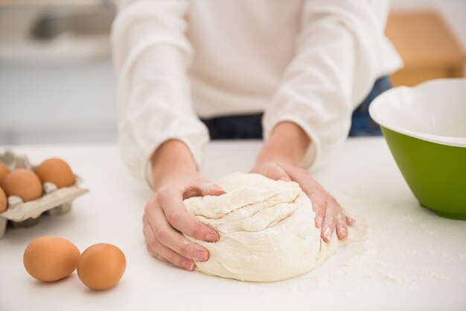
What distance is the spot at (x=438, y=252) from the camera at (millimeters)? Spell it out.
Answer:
Eight hundred eighty-six millimetres
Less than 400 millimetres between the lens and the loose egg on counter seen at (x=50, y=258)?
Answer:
No
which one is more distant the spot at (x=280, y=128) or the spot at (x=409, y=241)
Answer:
The spot at (x=280, y=128)
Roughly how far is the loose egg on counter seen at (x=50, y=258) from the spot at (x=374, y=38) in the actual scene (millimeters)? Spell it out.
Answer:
Five hundred fifty millimetres
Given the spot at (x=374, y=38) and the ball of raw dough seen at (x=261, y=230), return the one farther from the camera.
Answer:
The spot at (x=374, y=38)
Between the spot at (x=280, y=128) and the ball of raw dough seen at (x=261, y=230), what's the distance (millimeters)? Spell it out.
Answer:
Two hundred forty-three millimetres
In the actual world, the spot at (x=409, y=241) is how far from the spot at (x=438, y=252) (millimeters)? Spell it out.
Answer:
Thirty-six millimetres
